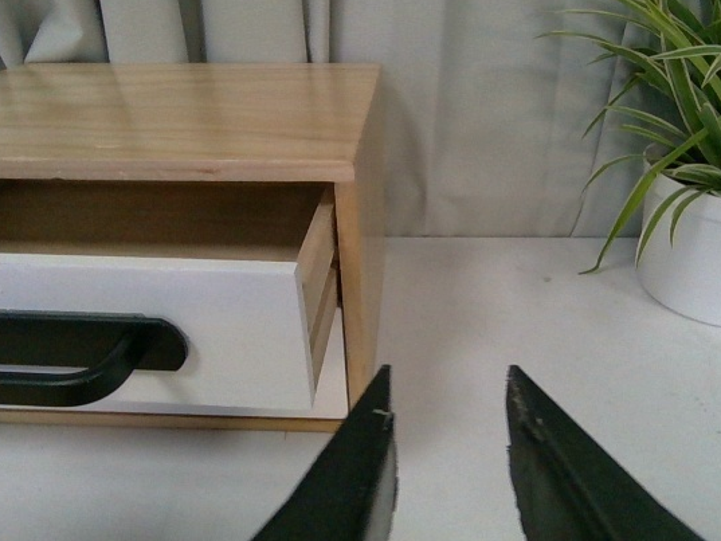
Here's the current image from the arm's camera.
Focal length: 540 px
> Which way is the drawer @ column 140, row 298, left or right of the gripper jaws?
left
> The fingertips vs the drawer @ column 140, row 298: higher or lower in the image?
lower
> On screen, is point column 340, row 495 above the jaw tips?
no
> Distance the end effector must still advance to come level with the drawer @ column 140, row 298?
0.108 metres
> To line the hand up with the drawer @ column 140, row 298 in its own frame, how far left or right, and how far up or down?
0.114 metres to the left; 0.057 metres down
